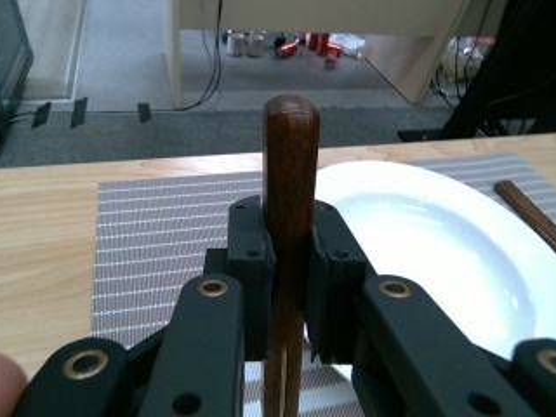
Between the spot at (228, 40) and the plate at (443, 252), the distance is two hundred three centimetres.
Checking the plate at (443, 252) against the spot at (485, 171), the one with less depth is the plate at (443, 252).
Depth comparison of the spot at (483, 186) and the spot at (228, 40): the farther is the spot at (228, 40).
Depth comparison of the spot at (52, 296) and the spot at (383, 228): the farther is the spot at (383, 228).
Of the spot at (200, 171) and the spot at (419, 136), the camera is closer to the spot at (200, 171).
